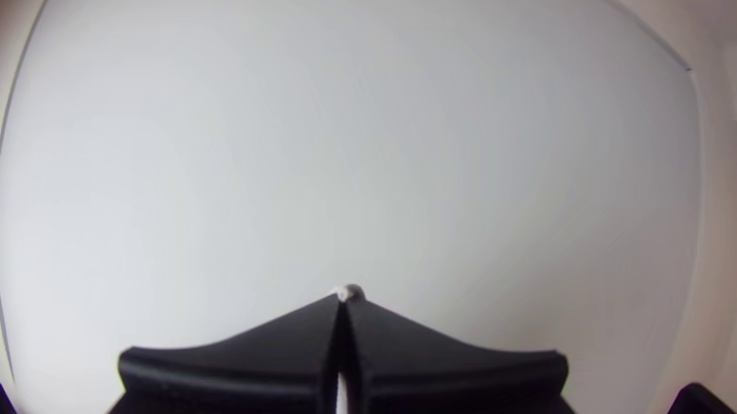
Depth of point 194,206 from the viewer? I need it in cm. The depth is 35.7cm.
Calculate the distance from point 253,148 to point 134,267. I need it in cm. They're about 23.2cm apart.
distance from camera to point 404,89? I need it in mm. Maybe 371mm.
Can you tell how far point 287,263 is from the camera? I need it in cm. Estimated at 36.3cm.
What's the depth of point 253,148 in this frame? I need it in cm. I'd estimate 36.1cm.
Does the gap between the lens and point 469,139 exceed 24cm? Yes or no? Yes.
